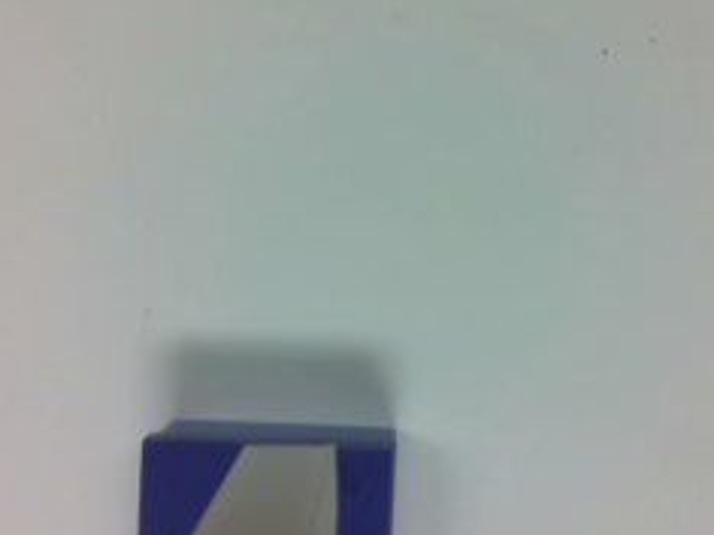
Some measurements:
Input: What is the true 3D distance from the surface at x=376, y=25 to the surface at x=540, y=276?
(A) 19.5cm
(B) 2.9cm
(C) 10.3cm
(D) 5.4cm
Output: C
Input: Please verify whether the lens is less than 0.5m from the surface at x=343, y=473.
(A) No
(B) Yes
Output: B
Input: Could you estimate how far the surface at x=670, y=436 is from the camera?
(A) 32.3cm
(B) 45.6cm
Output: A
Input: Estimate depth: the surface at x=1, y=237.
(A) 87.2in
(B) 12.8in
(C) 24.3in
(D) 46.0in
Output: B
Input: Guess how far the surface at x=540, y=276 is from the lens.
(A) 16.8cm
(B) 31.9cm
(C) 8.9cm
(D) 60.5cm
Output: B
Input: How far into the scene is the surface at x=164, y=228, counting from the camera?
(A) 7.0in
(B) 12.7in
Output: B
